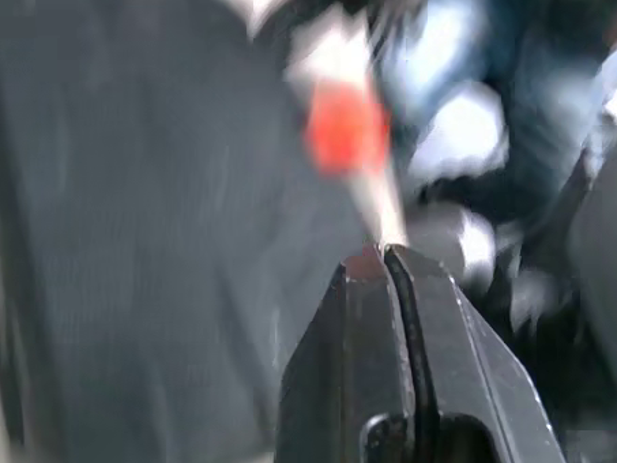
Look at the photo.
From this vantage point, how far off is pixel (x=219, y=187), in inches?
8.4 in.

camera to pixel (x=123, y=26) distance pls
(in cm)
23.9 cm.

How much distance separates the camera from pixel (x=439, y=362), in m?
0.063 m.

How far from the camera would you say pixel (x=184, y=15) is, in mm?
259 mm.

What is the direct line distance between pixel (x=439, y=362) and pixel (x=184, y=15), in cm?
24.0 cm.

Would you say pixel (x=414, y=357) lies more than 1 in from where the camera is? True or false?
True.

